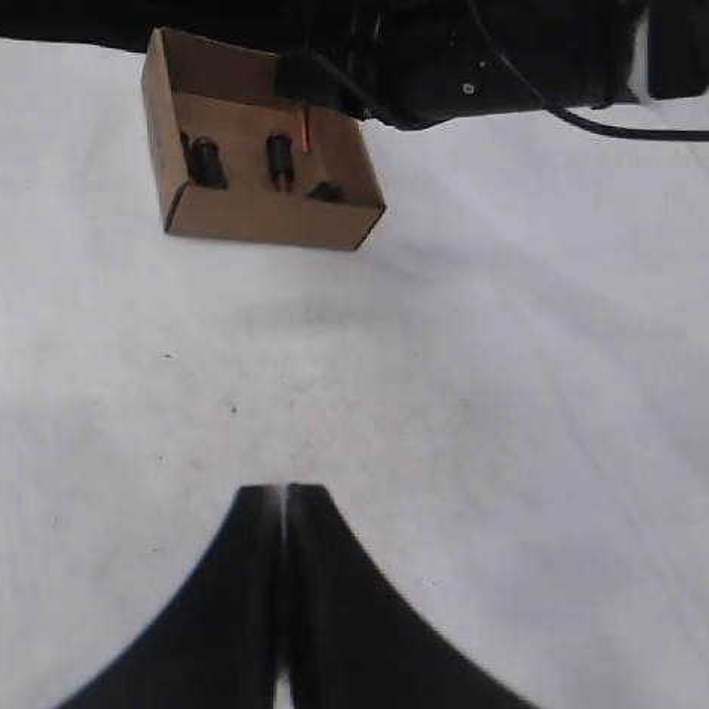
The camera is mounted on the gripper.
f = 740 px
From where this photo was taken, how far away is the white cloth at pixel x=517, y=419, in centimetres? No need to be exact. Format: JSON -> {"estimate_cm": 52}
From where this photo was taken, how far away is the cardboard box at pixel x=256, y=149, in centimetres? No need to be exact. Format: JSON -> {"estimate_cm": 59}
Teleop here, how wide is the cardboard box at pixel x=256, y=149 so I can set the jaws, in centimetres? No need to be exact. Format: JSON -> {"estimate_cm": 16}
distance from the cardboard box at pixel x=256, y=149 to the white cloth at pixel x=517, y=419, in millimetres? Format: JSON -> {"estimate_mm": 284}
